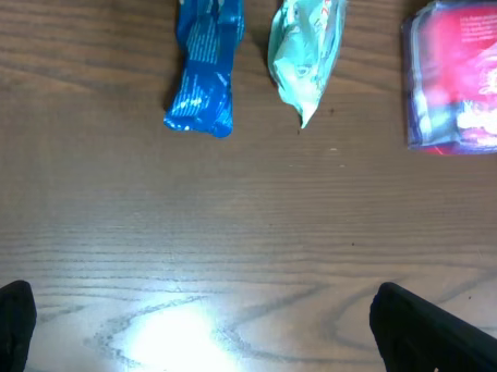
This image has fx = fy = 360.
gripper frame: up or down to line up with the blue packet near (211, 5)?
up
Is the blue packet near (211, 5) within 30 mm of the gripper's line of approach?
no
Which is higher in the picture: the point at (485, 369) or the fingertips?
the fingertips
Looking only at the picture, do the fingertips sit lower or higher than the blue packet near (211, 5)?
lower
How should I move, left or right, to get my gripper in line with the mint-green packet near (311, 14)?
right
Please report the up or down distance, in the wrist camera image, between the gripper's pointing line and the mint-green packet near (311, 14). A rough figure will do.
up by 65 mm
